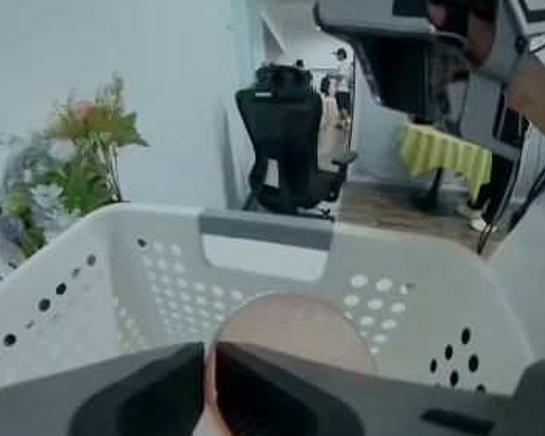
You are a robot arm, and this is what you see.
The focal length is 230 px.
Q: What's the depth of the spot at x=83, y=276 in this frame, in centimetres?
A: 13.0 cm
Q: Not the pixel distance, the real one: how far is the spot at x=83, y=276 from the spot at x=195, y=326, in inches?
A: 4.4 in
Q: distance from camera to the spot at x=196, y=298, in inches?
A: 6.9 in
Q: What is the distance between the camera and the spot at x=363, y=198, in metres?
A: 1.555 m
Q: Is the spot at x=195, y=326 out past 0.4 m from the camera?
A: No
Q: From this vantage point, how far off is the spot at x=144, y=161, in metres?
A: 0.539 m
